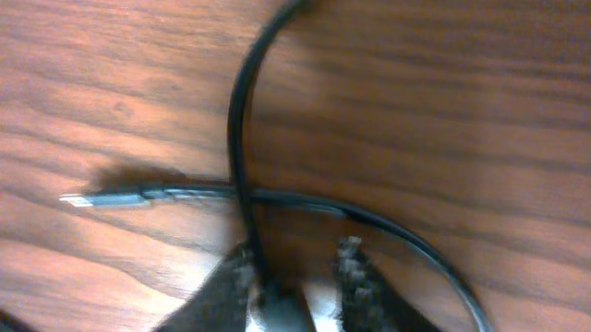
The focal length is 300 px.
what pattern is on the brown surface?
streaky wood grain
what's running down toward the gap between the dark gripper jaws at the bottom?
a black cable
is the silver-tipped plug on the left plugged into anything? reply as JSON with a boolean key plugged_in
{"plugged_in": false}
distance pixel 86,135 and the silver-tipped plug located at 81,197
Tell me briefly.
Somewhere around 0.023 m.
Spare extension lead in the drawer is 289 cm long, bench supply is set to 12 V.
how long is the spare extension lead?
The spare extension lead is 289 cm long.
